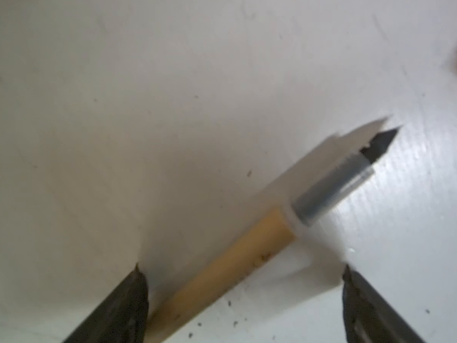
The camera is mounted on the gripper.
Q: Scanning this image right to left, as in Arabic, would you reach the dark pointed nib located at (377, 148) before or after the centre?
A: before
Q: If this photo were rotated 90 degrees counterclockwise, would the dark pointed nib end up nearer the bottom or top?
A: top
